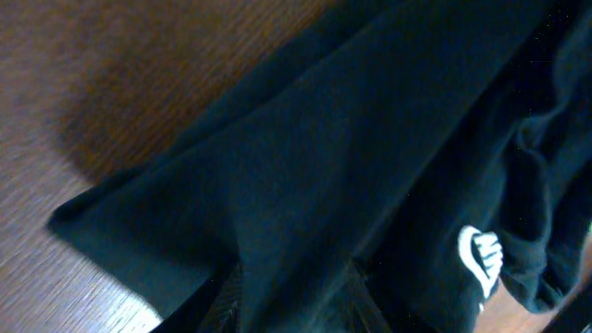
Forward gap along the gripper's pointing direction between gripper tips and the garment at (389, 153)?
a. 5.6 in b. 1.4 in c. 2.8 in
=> b
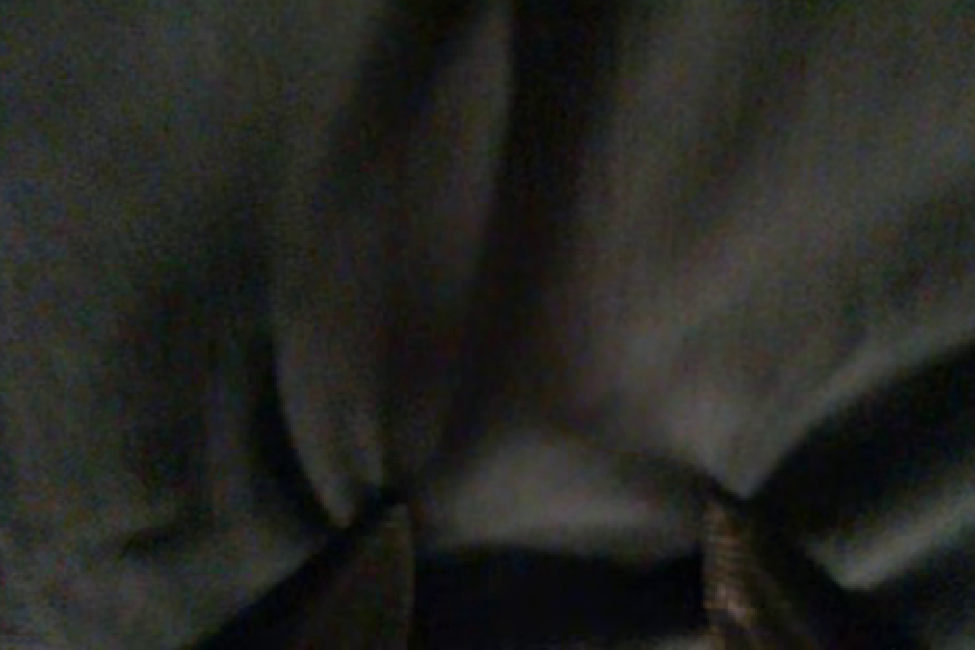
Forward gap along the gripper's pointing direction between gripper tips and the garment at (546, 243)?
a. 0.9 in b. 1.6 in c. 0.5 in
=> c
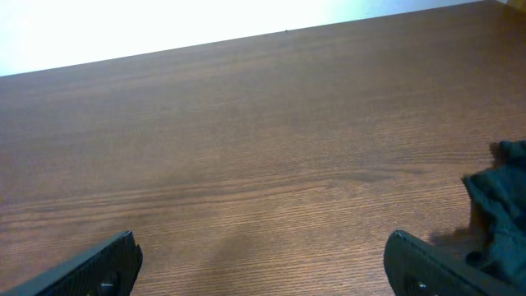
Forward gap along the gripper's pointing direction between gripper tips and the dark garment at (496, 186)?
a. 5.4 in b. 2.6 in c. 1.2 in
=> a
